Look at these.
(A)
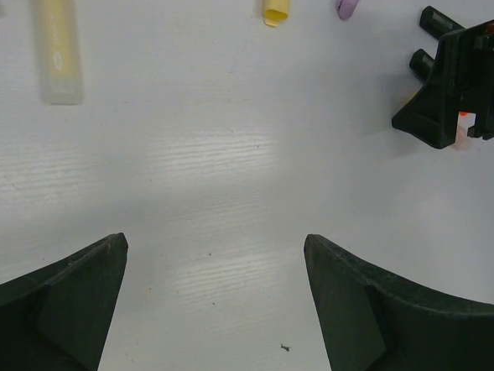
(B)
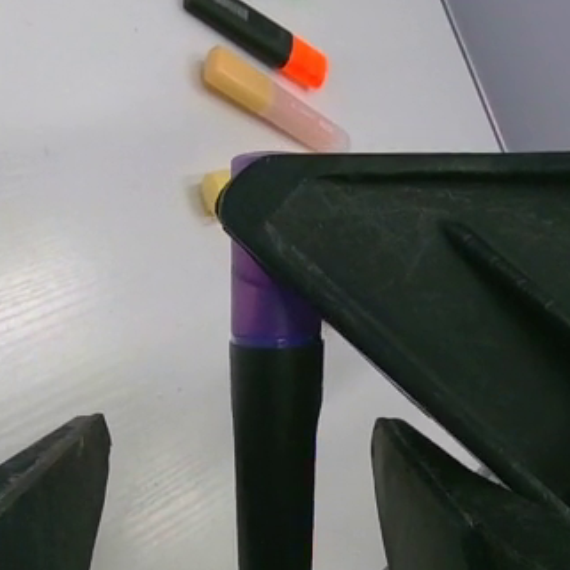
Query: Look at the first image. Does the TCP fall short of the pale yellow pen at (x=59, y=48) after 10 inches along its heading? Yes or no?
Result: No.
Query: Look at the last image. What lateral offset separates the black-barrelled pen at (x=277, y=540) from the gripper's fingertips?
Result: Right 0.3 inches.
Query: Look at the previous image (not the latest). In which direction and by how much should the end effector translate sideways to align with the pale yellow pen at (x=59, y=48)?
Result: Left 4.7 inches.
